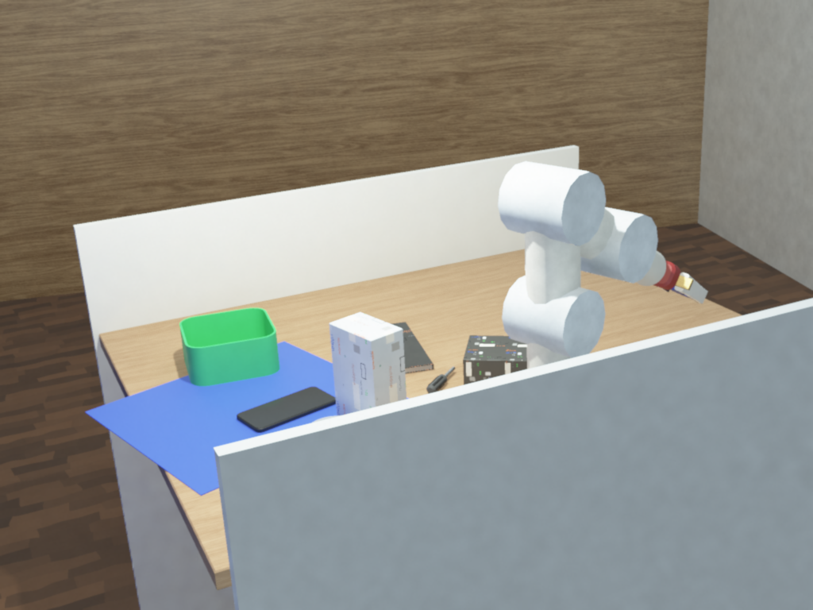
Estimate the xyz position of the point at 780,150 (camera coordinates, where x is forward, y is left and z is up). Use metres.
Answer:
(4.572, -1.653, 0.682)

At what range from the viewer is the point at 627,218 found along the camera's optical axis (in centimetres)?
143.7

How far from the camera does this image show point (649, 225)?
4.797 ft

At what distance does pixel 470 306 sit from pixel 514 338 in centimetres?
58.2

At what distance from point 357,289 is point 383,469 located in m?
1.090

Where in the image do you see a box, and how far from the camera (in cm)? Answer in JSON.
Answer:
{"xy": [367, 363], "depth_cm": 150.9}

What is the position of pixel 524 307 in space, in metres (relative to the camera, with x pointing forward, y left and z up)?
(1.431, -0.163, -0.004)

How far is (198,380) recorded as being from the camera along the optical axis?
5.785 feet

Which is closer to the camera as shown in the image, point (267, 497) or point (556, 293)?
point (267, 497)

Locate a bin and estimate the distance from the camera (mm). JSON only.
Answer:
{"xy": [229, 355], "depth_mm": 1760}

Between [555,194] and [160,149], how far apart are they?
373.0 cm

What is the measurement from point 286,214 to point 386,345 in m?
0.685

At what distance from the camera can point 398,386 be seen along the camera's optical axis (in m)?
1.545

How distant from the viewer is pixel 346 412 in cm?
159.0

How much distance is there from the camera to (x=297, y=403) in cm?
166.9

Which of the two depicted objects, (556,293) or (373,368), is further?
(373,368)

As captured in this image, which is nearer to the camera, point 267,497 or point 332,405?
point 267,497

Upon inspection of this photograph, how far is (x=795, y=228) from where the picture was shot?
4.527 metres

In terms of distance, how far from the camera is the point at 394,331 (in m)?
1.513
